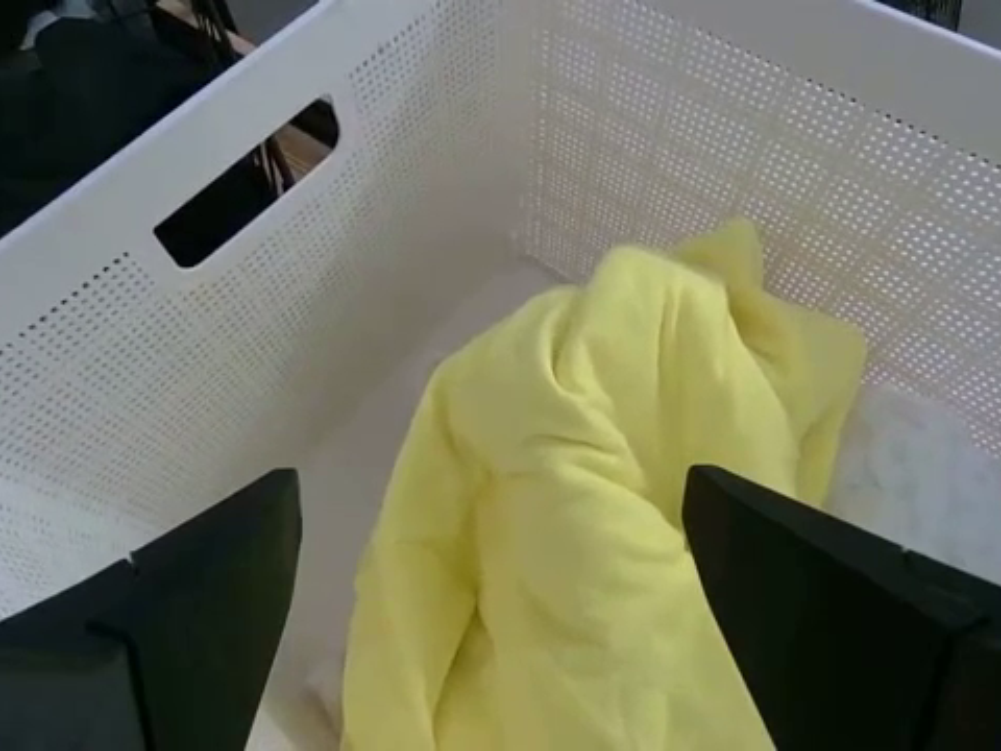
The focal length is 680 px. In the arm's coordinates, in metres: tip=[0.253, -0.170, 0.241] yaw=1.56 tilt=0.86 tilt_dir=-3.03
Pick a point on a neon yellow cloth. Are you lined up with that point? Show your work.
Neon yellow cloth: pixel (597, 480)
Spot straight below the gripper: (524, 614)
Offset right in the picture ≈ 0.025 m
Offset up in the picture ≈ 0.035 m
Picture right, in the arm's axes = (cos(yaw), sin(yaw)) = (cos(1.56), sin(1.56)) = (0.011, 1.000)
Picture up, in the arm's axes = (-sin(yaw), cos(yaw)) = (-1.000, 0.011)
Move = offset right · picture right + offset up · picture up = 0.025 · (0.011, 1.000) + 0.035 · (-1.000, 0.011) = (-0.035, 0.025) m
Target = tip + move = (0.253, -0.170) + (-0.035, 0.025) = (0.218, -0.145) m
Length of the move = √((-0.035)² + 0.025²) = 0.043 m
Lined up (within 0.02 m)? 0.043 ≥ 0.02, so no
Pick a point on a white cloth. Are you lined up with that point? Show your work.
White cloth: pixel (897, 470)
Spot straight below the gripper: (524, 614)
Offset right in the picture ≈ 0.133 m
Offset up in the picture ≈ 0.048 m
Picture right, in the arm's axes = (cos(yaw), sin(yaw)) = (cos(1.56), sin(1.56)) = (0.011, 1.000)
Picture up, in the arm's axes = (-sin(yaw), cos(yaw)) = (-1.000, 0.011)
Move = offset right · picture right + offset up · picture up = 0.133 · (0.011, 1.000) + 0.048 · (-1.000, 0.011) = (-0.047, 0.134) m
Target = tip + move = (0.253, -0.170) + (-0.047, 0.134) = (0.206, -0.036) m
Length of the move = √((-0.047)² + 0.134²) = 0.142 m
Lined up (within 0.02 m)? 0.142 ≥ 0.02, so no
